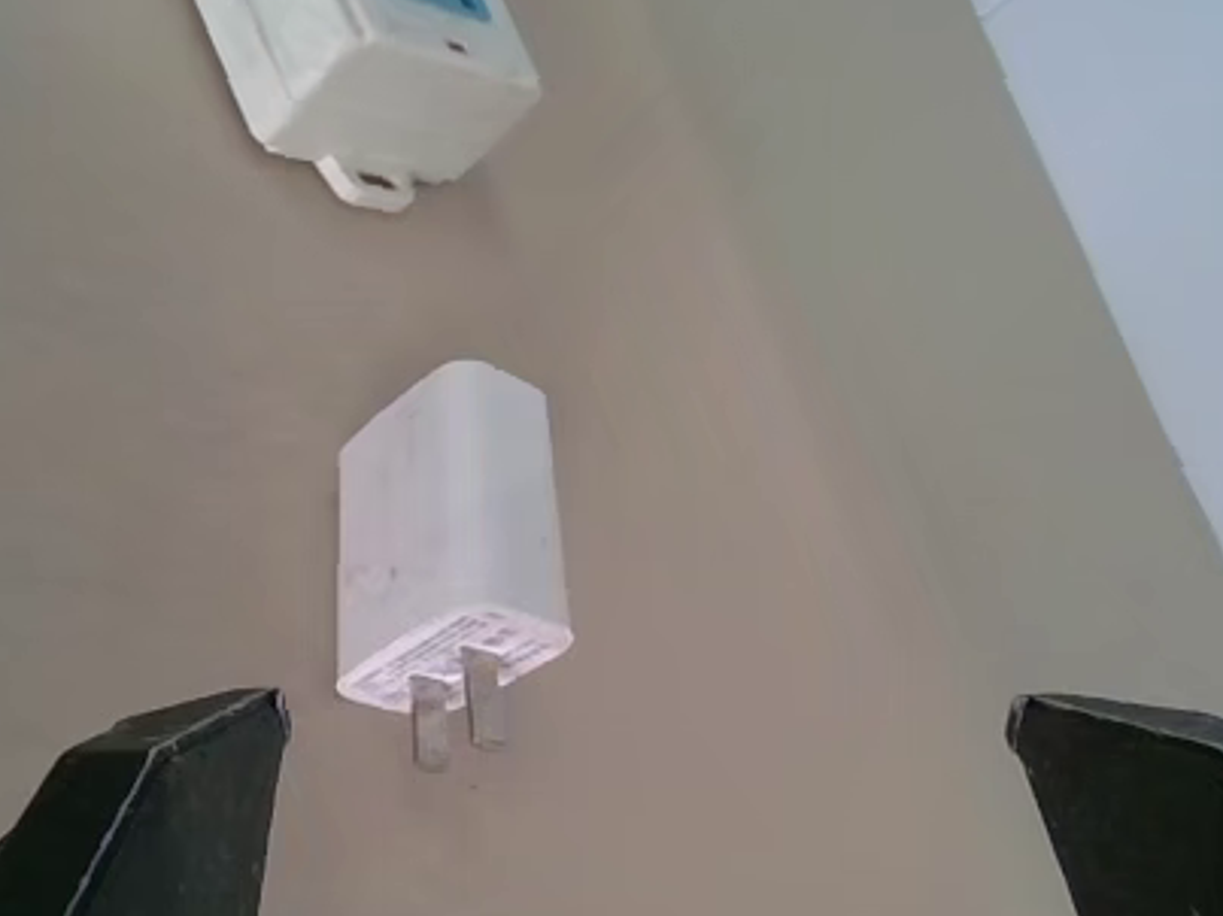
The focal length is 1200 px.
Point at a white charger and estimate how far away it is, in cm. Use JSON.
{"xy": [450, 535], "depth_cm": 18.5}
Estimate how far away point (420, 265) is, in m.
0.25
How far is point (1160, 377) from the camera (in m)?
0.61
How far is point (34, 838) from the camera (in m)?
0.07
